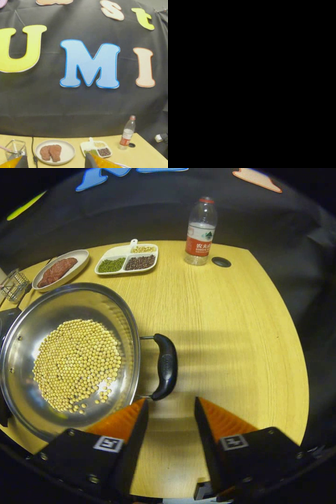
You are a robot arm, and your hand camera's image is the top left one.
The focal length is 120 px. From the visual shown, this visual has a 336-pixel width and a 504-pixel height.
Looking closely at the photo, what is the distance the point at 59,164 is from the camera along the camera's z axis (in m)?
0.44

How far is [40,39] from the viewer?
627 mm

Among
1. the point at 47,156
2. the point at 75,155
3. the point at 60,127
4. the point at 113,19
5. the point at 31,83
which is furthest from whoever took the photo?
the point at 113,19

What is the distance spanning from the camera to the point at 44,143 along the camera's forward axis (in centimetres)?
57.4

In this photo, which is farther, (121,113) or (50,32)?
(121,113)

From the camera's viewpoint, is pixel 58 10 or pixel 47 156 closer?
pixel 47 156

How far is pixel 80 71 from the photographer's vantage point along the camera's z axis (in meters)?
0.69

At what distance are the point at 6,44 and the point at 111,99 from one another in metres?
0.73

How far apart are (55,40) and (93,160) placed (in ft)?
2.26

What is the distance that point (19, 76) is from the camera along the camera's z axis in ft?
1.98

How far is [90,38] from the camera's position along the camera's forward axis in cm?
71.5

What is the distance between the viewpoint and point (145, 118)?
0.85 meters

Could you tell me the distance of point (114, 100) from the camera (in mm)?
756

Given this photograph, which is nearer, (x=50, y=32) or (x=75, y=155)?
(x=75, y=155)

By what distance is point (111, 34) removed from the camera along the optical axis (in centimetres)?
75.4

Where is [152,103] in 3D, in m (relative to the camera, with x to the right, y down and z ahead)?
(0.547, 0.137, 0.843)

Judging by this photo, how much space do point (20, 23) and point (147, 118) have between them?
1.17 m

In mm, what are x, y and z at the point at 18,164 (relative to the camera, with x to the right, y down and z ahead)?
(-68, 101, 92)

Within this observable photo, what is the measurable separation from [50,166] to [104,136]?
0.46 metres

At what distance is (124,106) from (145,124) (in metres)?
0.31

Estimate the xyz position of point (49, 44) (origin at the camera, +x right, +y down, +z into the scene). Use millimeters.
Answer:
(-183, -264, 647)

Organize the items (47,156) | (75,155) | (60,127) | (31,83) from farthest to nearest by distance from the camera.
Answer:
(60,127)
(31,83)
(75,155)
(47,156)

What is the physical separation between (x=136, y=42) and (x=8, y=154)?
110.0 centimetres
